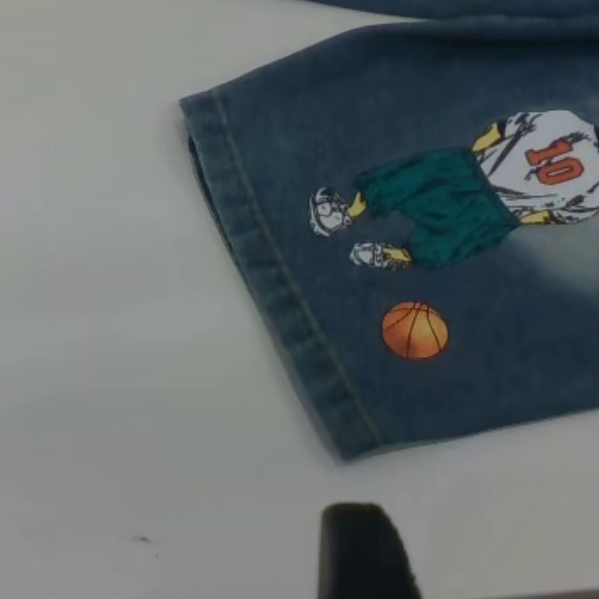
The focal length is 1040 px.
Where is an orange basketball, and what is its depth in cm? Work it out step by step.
Pixel: (416, 332)
Edge pixels: (383, 330), (448, 330)
Span in the image = 448 - 383 = 65 px
True span ≈ 2.4 cm
Distance = focal length · true span / span in the image = 1040 · 2.4 / 65 = 38.4 cm
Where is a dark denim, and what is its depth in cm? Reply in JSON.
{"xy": [560, 65], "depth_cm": 46.3}
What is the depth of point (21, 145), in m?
0.466
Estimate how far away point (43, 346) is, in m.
0.412
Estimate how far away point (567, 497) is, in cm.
36.2
